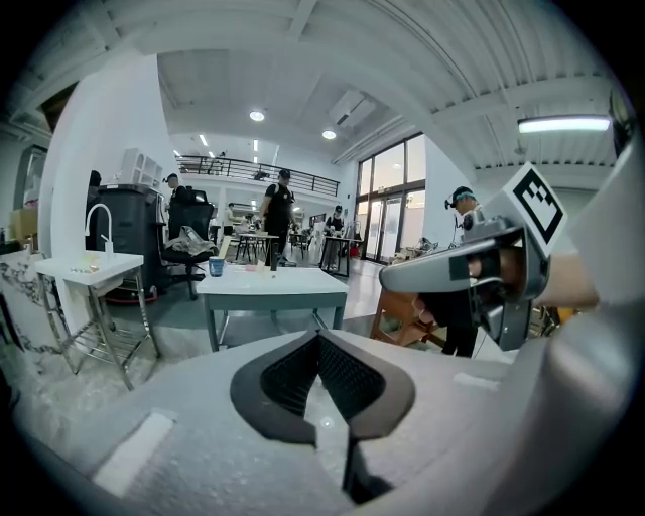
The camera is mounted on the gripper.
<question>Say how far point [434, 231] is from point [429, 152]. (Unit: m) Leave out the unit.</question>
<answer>2.13</answer>
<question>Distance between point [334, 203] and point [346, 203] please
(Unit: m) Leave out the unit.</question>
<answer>0.64</answer>
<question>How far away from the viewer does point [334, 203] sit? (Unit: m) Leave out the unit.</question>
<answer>6.75</answer>
